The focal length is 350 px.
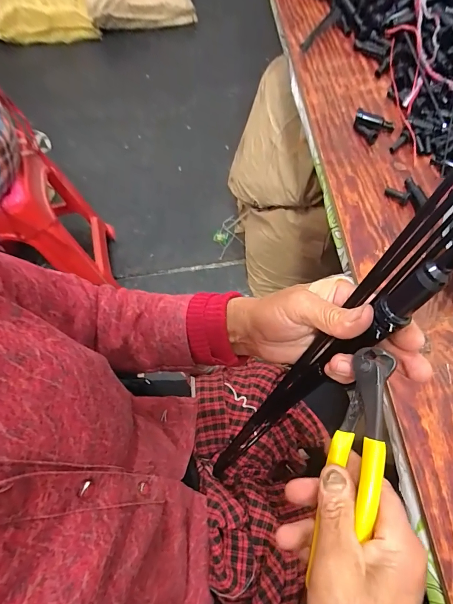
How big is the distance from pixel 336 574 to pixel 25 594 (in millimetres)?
162

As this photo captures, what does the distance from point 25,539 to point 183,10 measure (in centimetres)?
284.0

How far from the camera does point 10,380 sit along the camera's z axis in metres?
0.213

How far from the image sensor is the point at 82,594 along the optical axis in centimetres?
18.1

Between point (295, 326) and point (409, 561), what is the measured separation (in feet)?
0.546

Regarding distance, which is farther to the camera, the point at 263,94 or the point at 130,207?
the point at 130,207

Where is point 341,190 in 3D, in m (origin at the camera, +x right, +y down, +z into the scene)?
(0.187, -0.163, 0.570)

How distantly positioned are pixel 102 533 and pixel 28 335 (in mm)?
140

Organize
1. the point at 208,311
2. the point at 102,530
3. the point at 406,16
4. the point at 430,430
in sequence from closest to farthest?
the point at 102,530 < the point at 208,311 < the point at 430,430 < the point at 406,16

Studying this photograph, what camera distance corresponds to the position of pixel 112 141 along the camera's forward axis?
6.727 ft

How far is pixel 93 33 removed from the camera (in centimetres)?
235.3

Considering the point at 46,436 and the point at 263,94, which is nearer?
the point at 46,436

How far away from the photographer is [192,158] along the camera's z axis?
1.874 metres

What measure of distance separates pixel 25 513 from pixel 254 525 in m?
0.364

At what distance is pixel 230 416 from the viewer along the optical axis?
539 millimetres

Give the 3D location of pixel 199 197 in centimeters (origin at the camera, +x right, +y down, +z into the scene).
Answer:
(-10.0, -43.4, 172.6)

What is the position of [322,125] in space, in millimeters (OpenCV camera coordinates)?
(177, -293, 660)

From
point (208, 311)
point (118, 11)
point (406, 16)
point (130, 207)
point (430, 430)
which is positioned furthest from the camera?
point (118, 11)

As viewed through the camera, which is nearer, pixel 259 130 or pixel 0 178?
pixel 0 178

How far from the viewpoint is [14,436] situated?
197 mm

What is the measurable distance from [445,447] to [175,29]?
8.919 feet

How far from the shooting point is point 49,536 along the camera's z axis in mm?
192

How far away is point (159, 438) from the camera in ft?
1.420
